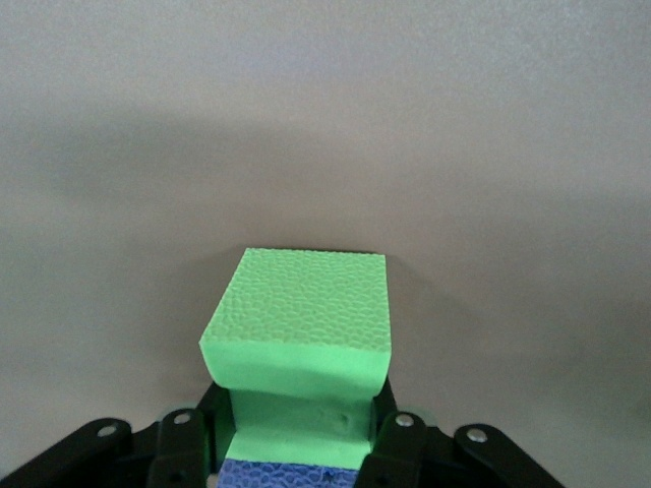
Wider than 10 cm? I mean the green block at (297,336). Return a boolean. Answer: false
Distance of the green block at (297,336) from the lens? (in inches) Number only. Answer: 4.6
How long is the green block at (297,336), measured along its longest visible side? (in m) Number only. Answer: 0.078
